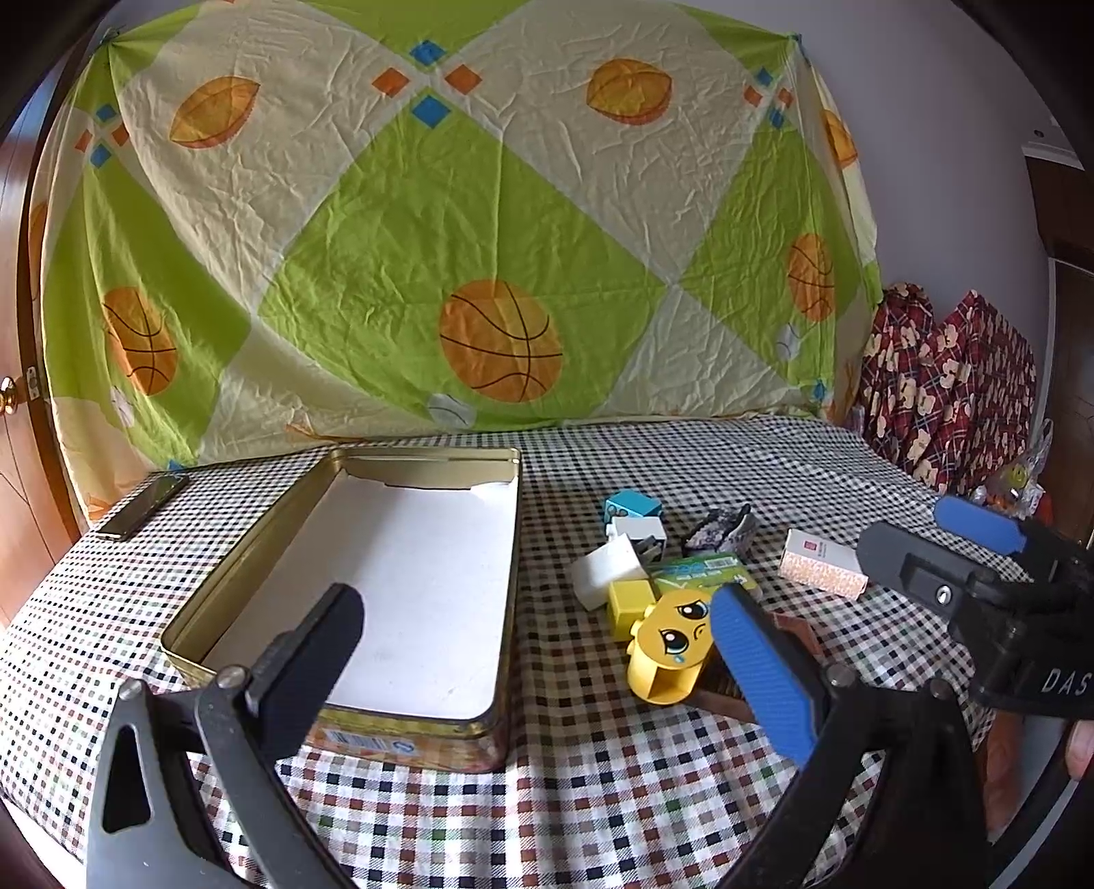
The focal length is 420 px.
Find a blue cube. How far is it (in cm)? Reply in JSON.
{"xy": [632, 505], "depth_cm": 33.9}
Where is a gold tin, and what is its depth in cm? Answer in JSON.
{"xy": [453, 745], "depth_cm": 14.5}
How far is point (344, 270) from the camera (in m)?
0.413
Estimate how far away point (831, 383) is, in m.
0.622
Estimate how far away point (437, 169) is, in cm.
38.9
